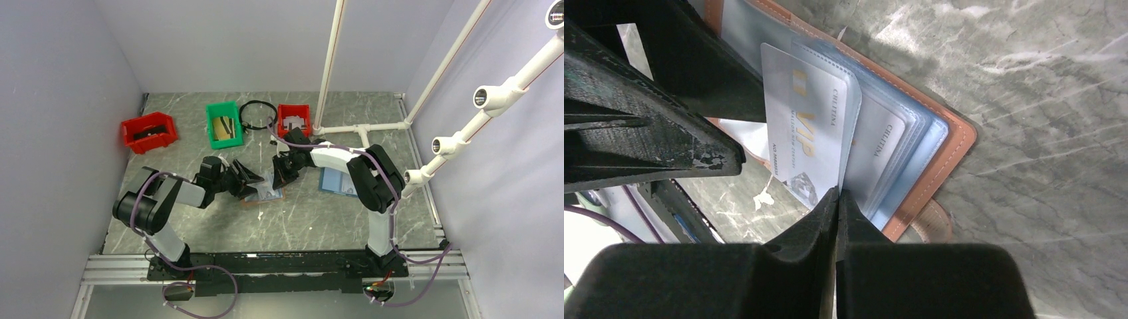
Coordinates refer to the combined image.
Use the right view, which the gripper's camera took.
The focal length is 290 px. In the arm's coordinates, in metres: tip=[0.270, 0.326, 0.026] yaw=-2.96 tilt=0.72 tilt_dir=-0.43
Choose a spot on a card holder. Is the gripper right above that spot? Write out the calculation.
Card holder: pixel (957, 137)
Where the gripper would land: (857, 180)
Error right in the image ≈ 0.050 m
Error up in the image ≈ 0.040 m
Image right, in the arm's axes = (cos(yaw), sin(yaw)) = (cos(-2.96), sin(-2.96)) = (-0.984, -0.181)
Image up, in the arm's axes = (-sin(yaw), cos(yaw)) = (0.181, -0.984)
Move = error right × image right + error up × image up = 0.050 × (-0.984, -0.181) + 0.040 × (0.181, -0.984) = (-0.042, -0.048) m
Goal = tip + move = (0.270, 0.326) + (-0.042, -0.048) = (0.228, 0.278) m
Length of the move = √((-0.042)² + (-0.048)²) = 0.064 m
Lined up (within 0.02 m)? 0.064 ≥ 0.02, so no
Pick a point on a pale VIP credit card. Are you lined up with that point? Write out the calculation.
Pale VIP credit card: pixel (803, 126)
Where the gripper would land: (857, 180)
Error right in the image ≈ -0.021 m
Error up in the image ≈ 0.033 m
Image right, in the arm's axes = (cos(yaw), sin(yaw)) = (cos(-2.96), sin(-2.96)) = (-0.984, -0.181)
Image up, in the arm's axes = (-sin(yaw), cos(yaw)) = (0.181, -0.984)
Move = error right × image right + error up × image up = -0.021 × (-0.984, -0.181) + 0.033 × (0.181, -0.984) = (0.027, -0.029) m
Goal = tip + move = (0.270, 0.326) + (0.027, -0.029) = (0.297, 0.297) m
Length of the move = √(0.027² + (-0.029)²) = 0.040 m
Lined up (within 0.02 m)? 0.040 ≥ 0.02, so no
